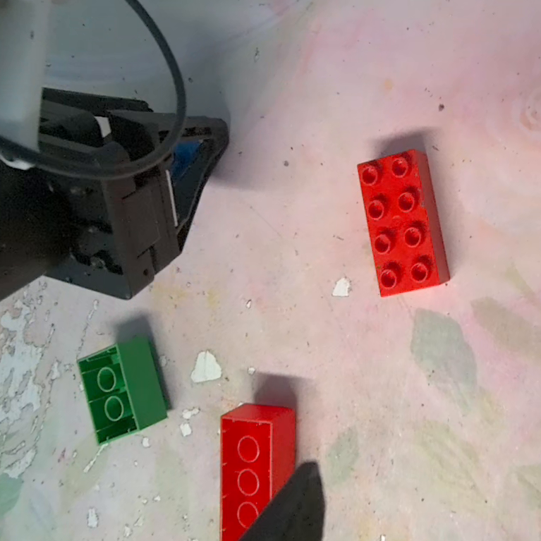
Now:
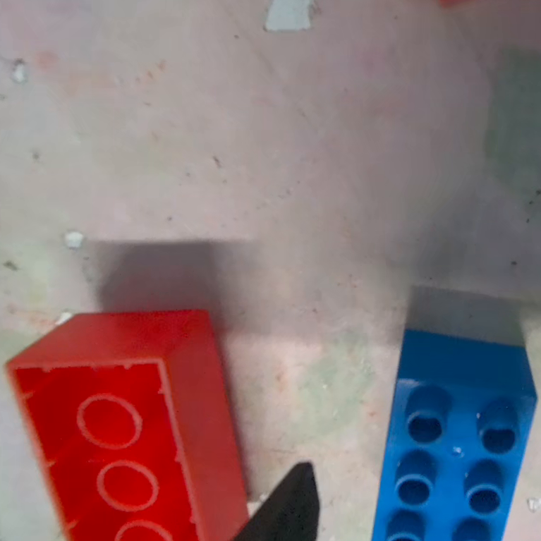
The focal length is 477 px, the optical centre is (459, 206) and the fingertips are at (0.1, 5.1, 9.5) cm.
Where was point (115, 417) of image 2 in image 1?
[250, 446]
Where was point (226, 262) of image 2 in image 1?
[304, 388]
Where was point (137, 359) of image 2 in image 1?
[263, 420]
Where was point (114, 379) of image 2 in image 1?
[253, 429]
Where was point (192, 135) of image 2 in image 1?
[301, 333]
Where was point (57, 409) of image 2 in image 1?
[231, 439]
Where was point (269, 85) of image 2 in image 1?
[330, 316]
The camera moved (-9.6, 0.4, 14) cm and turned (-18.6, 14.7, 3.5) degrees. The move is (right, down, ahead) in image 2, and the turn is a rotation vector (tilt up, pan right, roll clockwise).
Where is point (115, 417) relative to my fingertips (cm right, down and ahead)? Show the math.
Same point in image 1: (250, 446)
Lens distortion: small, but non-square pixels can throw off triangulation
Estimated depth ≈ 10.3 cm
Right of the camera ≈ -7.5 cm
Down from the camera ≈ 4.2 cm
Offset = (right, down, depth) − fingertips = (-7.5, 4.2, 10.3) − (0.1, 5.1, 9.5) = (-7.6, -0.9, 0.8) cm
Would closing now pinch that exact spot? no
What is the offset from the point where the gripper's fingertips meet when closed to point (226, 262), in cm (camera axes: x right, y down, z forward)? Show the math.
Same point in image 1: (304, 388)
Lens distortion: small, but non-square pixels can throw off triangulation
Estimated depth ≈ 11.5 cm
Right of the camera ≈ -5.6 cm
Down from the camera ≈ 1.2 cm
Offset = (right, down, depth) − fingertips = (-5.6, 1.2, 11.5) − (0.1, 5.1, 9.5) = (-5.7, -3.9, 2.0) cm
Would closing now pinch that exact spot? no
